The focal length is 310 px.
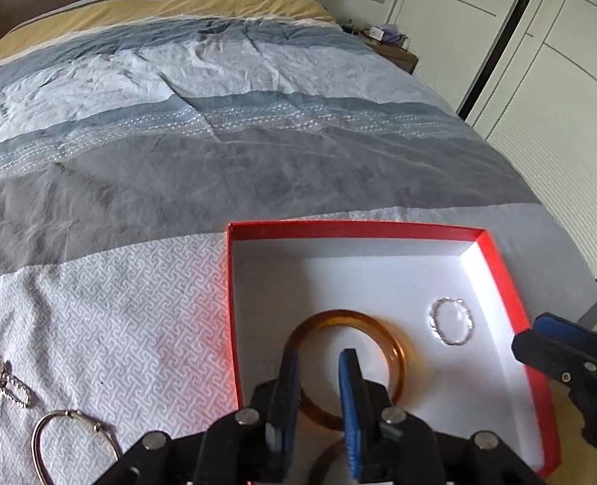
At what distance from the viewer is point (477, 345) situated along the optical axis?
19.9 cm

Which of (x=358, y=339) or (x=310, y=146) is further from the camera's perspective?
(x=310, y=146)

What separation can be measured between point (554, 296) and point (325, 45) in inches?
29.70

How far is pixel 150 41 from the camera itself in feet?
1.81

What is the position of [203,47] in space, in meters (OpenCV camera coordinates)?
(-0.205, -0.416, 0.527)

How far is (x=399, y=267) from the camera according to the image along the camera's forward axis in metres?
0.23

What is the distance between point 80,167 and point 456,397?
0.39m

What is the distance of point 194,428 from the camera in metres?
0.14

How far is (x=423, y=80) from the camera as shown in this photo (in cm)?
135.7

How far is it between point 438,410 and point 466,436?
0.03m

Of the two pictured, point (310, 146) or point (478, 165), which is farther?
point (478, 165)

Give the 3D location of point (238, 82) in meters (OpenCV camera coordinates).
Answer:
(-0.093, -0.242, 0.411)

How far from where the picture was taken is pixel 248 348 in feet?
0.56

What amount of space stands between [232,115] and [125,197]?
17.1 centimetres

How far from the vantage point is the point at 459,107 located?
118.7 centimetres

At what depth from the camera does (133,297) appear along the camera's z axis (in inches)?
7.00

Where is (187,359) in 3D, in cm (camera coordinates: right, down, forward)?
(-6.5, 6.6, 16.0)

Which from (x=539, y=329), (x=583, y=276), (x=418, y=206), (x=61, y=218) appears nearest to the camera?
(x=539, y=329)

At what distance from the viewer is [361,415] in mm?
74

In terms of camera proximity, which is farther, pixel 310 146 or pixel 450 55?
pixel 450 55

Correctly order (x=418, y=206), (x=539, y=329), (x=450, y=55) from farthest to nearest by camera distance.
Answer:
(x=450, y=55), (x=418, y=206), (x=539, y=329)

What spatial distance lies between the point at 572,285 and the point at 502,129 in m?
1.02

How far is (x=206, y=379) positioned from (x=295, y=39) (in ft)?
2.72
